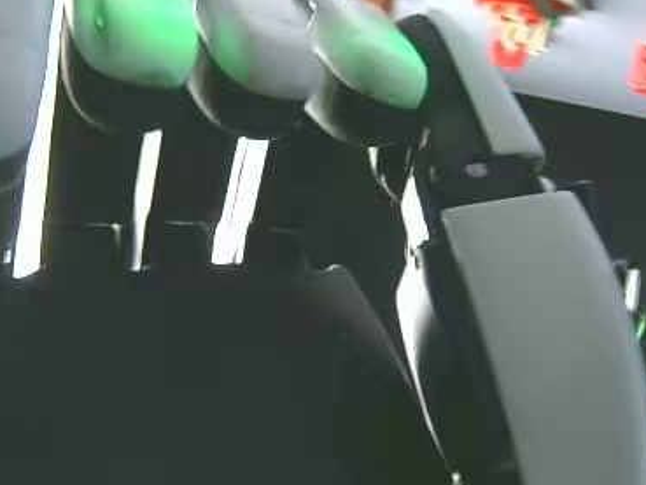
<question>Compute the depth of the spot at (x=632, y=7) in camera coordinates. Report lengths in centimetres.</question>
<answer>That's 46.0 cm.</answer>
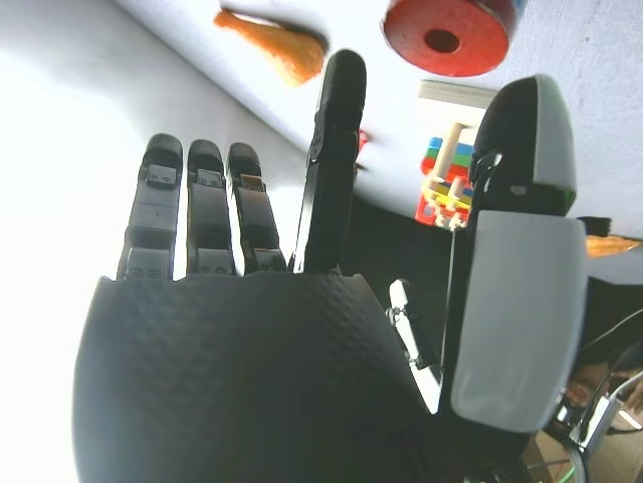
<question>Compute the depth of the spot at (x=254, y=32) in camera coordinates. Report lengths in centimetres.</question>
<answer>That's 19.6 cm.</answer>
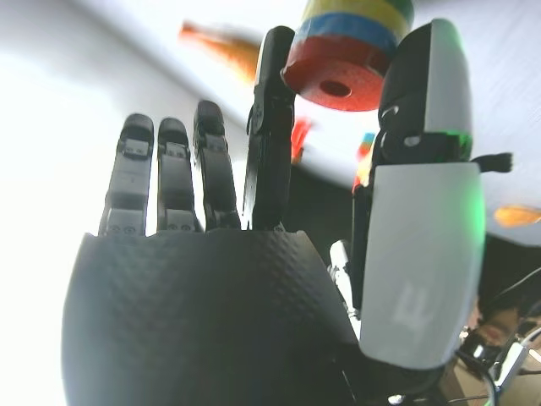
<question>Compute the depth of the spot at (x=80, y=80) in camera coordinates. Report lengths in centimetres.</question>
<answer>That's 27.9 cm.</answer>
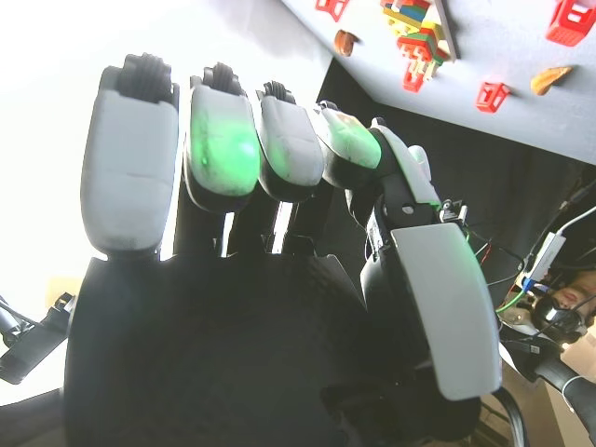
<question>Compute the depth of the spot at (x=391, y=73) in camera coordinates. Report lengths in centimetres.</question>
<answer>That's 59.9 cm.</answer>
